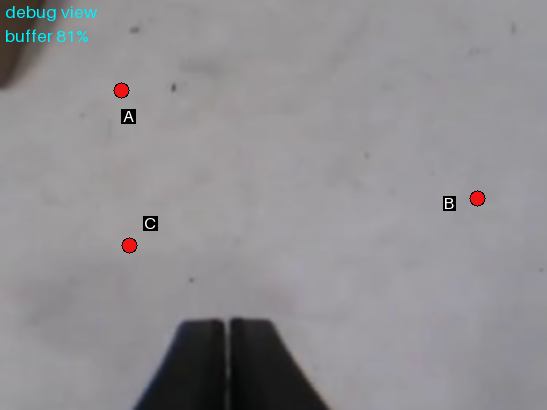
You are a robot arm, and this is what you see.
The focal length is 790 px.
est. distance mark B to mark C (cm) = 11.9
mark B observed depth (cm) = 26.2
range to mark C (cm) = 27.9
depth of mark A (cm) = 30.9
